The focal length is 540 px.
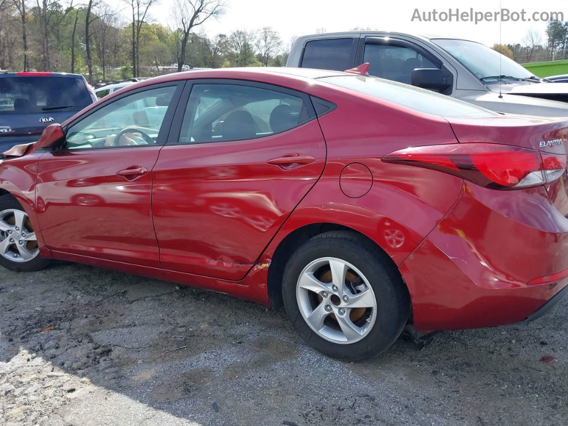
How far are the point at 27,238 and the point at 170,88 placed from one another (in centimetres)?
194

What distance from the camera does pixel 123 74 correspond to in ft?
168

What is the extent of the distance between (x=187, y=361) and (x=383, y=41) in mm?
4038

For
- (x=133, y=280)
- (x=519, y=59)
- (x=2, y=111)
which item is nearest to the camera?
(x=133, y=280)

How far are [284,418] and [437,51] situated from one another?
13.6 ft

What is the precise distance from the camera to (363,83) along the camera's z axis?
10.7ft

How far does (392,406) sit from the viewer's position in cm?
256

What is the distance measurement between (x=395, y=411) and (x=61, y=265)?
3.34m

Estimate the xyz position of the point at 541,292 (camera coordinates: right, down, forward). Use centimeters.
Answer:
(119, 37, 252)

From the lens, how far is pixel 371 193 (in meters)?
2.65

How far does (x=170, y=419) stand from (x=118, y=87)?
11.4 m

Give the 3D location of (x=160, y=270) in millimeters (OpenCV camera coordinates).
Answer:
(-826, 386, 3632)

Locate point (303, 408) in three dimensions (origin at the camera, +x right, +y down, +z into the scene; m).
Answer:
(0.09, 0.92, 2.56)

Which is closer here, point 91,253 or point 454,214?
point 454,214

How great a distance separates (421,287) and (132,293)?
2.33 metres

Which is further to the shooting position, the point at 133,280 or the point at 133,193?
the point at 133,280

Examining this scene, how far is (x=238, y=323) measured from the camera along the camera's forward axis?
137 inches

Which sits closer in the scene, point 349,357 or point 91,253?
point 349,357

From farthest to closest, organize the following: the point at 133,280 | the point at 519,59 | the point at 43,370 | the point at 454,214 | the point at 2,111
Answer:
the point at 519,59 → the point at 2,111 → the point at 133,280 → the point at 43,370 → the point at 454,214

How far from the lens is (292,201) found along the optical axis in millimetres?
2897

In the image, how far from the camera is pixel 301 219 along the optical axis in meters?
2.88

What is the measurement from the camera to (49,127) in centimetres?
410

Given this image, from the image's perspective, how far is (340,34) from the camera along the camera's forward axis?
597 cm
